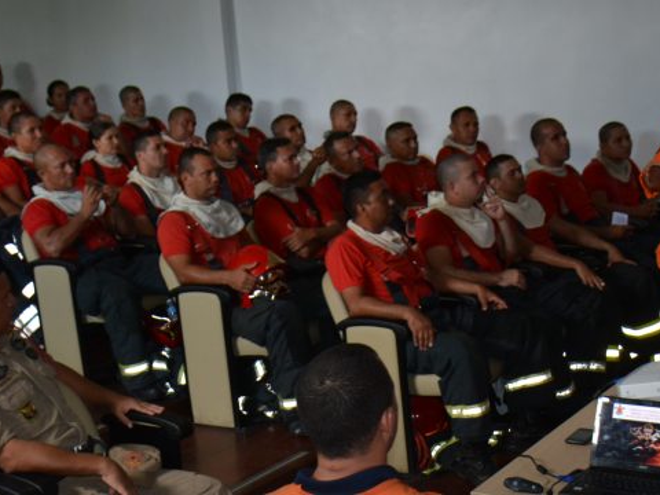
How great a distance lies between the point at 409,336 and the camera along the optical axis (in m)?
4.04

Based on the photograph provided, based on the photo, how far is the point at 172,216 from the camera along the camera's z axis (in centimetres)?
478

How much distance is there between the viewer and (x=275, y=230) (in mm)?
5276

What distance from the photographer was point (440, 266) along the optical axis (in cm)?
469

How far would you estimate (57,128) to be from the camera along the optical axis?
8.48 m

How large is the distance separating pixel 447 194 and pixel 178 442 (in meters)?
2.13

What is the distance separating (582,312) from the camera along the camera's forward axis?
187 inches

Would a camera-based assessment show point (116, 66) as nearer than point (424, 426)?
No

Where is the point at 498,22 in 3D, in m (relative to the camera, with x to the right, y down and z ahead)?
(1.10, -1.47, 7.23)

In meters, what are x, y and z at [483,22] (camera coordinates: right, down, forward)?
(1.01, -1.48, 7.28)

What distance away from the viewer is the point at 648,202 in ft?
20.5

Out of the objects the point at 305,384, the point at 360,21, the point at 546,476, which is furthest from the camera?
the point at 360,21

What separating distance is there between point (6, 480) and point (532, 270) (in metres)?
2.94

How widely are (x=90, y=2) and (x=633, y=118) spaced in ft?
14.8

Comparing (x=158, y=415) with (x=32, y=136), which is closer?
(x=158, y=415)

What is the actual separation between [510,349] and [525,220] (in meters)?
1.15

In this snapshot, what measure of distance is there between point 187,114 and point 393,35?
1543 mm

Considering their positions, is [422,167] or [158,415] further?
[422,167]

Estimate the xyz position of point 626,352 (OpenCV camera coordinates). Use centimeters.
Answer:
(139, 49, 520)

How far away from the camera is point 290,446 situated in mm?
4435

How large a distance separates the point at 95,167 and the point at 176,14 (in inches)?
92.1

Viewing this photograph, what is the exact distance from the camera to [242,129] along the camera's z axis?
783 cm

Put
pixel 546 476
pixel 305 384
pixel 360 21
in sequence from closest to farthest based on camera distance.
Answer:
pixel 305 384 → pixel 546 476 → pixel 360 21
